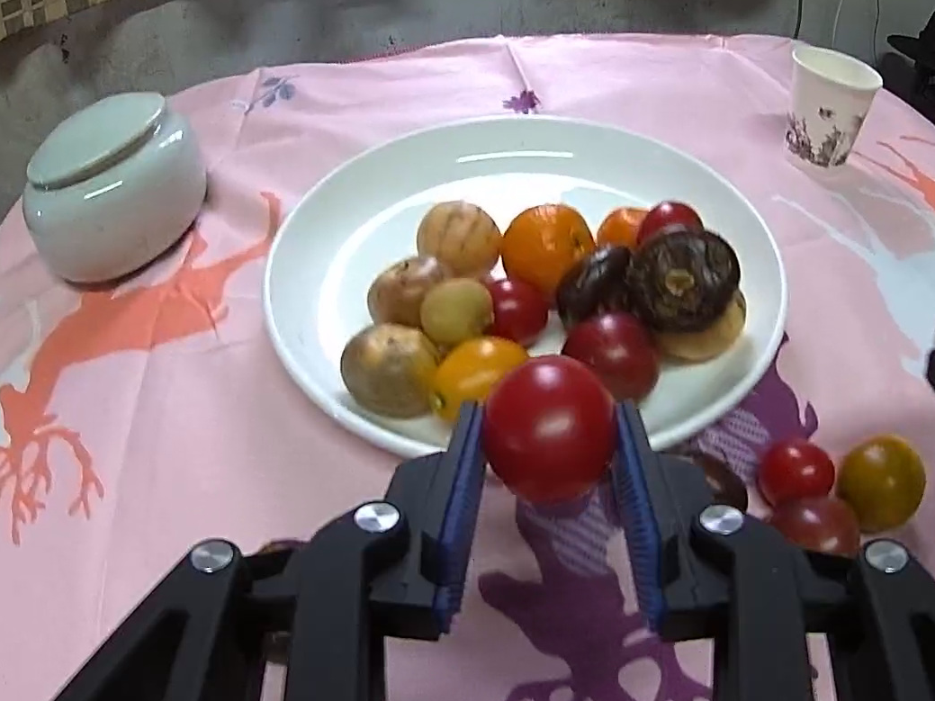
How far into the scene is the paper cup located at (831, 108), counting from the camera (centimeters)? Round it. 34 centimeters
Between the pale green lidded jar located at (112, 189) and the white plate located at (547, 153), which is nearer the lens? the pale green lidded jar
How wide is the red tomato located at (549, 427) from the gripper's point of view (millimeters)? 27 millimeters
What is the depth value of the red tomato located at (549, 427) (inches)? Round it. 4 inches
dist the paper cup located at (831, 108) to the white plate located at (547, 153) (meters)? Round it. 0.21 meters
